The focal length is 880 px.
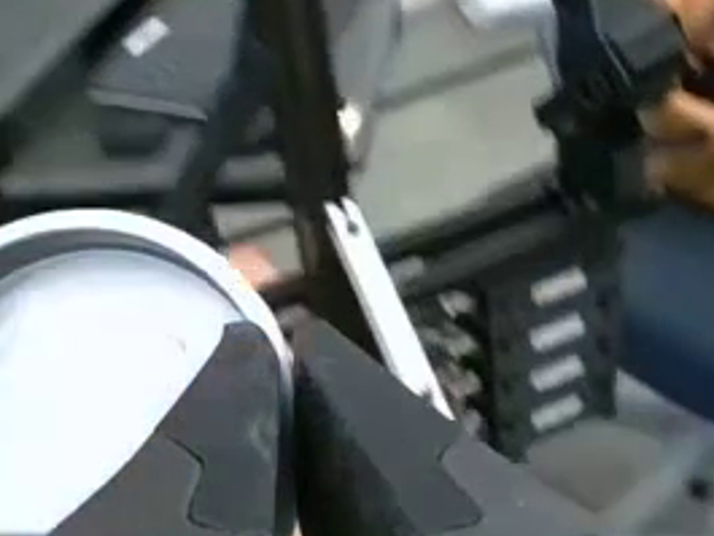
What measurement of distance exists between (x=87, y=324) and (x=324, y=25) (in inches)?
16.59

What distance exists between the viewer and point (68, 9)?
97.7 cm

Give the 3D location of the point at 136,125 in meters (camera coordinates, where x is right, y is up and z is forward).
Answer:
(-0.212, 0.137, 0.809)

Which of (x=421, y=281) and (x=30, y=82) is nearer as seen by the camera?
(x=421, y=281)

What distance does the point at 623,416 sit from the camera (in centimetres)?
156.1

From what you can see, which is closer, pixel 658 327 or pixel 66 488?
pixel 66 488

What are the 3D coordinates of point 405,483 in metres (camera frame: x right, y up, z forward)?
(0.003, -0.016, 0.069)

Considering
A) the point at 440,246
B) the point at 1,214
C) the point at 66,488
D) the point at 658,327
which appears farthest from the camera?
the point at 658,327

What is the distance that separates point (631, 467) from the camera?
1.561 meters

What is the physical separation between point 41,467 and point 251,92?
0.432 meters

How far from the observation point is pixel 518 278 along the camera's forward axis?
0.696 metres

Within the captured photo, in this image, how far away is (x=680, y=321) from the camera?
1.054 metres

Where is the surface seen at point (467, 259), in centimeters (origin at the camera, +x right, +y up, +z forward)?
(8.0, 0.7, 69.3)

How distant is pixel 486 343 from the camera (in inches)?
28.18

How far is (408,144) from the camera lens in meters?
2.362

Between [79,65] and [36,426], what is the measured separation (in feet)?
2.916

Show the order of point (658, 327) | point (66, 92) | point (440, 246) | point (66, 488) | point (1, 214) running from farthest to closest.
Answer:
point (658, 327)
point (66, 92)
point (1, 214)
point (440, 246)
point (66, 488)

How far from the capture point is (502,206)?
0.728 metres

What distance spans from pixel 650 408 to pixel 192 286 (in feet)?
4.976

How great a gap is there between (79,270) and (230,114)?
42.3 cm

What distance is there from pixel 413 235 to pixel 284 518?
611 mm

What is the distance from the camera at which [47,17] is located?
95.5 cm

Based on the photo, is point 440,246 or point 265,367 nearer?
point 265,367
